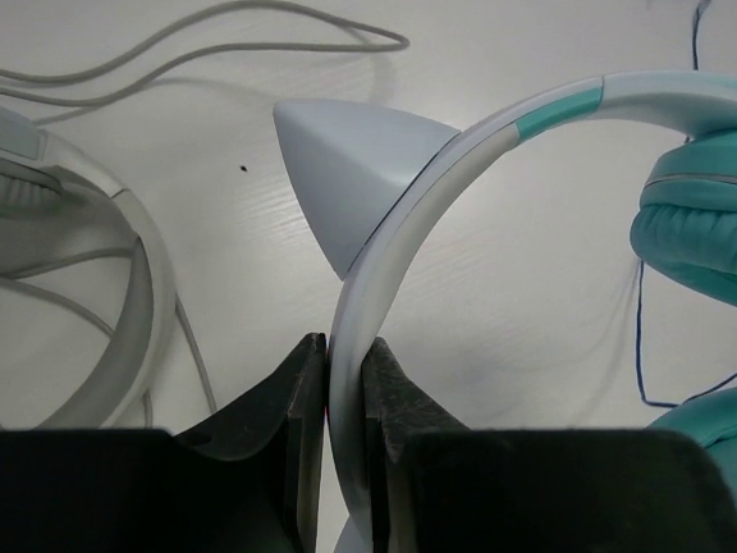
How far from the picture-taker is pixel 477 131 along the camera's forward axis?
11.9 centimetres

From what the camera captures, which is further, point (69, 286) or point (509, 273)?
point (509, 273)

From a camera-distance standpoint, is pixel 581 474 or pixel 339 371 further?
pixel 339 371

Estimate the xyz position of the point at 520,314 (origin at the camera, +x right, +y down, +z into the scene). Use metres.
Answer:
(0.103, 0.026, 0.342)

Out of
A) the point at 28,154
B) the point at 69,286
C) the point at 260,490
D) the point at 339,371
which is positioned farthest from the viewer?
the point at 69,286

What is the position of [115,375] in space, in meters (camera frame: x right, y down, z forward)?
(-0.130, 0.051, 0.254)

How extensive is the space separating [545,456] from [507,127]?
0.099 m

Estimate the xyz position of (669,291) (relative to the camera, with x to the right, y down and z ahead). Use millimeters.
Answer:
(220, 11, 365)

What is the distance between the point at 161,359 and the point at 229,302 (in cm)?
5.2

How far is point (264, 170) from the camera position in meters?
0.325

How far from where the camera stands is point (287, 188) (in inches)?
12.84

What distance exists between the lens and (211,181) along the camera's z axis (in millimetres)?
318

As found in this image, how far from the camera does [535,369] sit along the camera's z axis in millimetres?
338

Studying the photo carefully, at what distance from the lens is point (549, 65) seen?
374 millimetres

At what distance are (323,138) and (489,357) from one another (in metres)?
0.241

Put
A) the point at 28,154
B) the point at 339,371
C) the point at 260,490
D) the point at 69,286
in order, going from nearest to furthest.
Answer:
the point at 260,490 → the point at 339,371 → the point at 28,154 → the point at 69,286

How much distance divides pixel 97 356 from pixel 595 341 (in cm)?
32.4

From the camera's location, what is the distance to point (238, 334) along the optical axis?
30.8cm

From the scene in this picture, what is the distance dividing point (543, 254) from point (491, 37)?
16.3cm

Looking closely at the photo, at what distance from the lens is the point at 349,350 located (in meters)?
0.120

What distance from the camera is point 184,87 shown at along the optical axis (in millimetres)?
324

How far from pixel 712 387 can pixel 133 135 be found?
434 mm

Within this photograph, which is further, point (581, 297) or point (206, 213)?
point (581, 297)
